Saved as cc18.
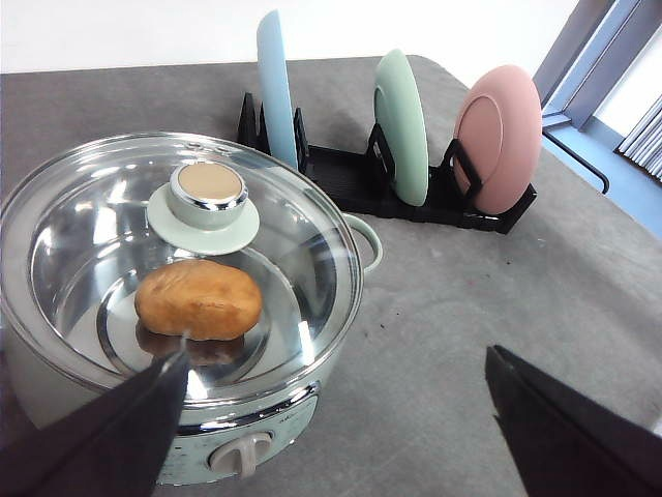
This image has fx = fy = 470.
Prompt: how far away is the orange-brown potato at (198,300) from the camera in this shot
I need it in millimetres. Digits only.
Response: 351

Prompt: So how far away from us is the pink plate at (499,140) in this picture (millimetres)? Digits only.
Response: 594

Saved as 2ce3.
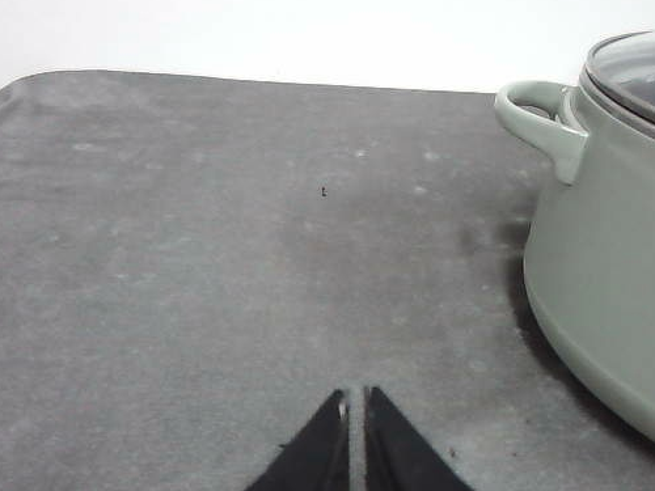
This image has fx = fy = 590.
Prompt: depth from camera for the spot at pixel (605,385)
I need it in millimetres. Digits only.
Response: 252

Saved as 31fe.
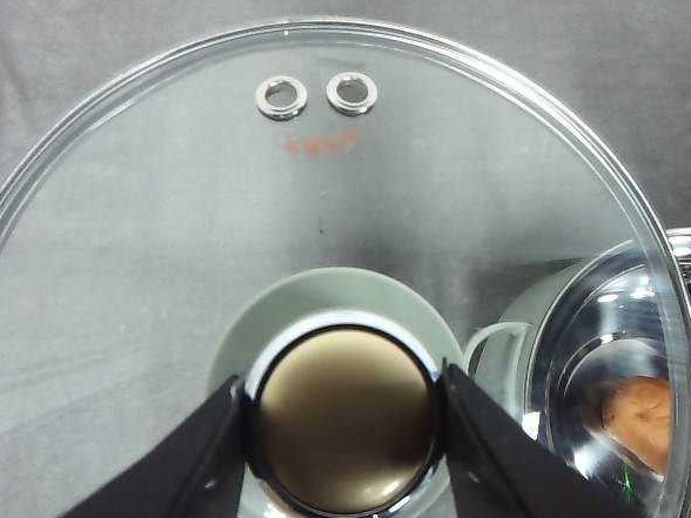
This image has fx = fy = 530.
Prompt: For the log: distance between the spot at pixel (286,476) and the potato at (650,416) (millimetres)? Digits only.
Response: 328

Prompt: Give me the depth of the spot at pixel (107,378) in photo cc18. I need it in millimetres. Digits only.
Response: 250

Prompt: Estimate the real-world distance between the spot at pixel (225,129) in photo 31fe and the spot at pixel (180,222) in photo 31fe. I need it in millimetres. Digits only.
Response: 102

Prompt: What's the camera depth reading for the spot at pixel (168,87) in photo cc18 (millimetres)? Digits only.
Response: 700

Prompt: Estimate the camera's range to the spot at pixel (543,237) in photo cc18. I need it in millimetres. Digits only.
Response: 742

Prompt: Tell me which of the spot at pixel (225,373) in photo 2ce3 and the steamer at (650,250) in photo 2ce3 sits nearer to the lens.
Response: steamer at (650,250) in photo 2ce3

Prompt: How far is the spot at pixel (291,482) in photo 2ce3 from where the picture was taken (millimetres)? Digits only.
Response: 88

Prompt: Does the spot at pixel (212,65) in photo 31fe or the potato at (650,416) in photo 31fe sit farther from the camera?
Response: potato at (650,416) in photo 31fe

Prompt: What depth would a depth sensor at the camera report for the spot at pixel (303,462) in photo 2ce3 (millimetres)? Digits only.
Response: 93

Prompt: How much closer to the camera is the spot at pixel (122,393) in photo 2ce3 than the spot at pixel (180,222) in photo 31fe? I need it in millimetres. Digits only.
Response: 207

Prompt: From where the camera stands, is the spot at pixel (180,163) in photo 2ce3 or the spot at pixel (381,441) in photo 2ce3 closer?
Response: spot at pixel (381,441) in photo 2ce3

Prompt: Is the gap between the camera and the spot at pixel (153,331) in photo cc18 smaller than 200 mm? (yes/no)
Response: No

